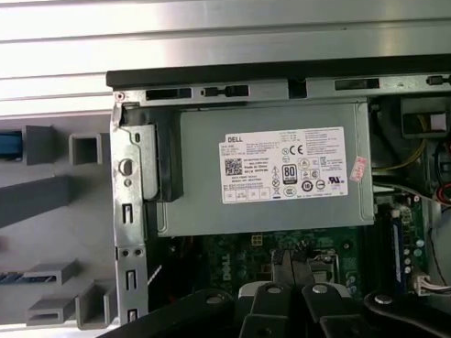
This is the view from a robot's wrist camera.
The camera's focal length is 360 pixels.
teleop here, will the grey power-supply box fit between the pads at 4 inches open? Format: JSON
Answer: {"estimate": true}
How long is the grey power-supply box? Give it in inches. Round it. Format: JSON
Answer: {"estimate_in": 4}
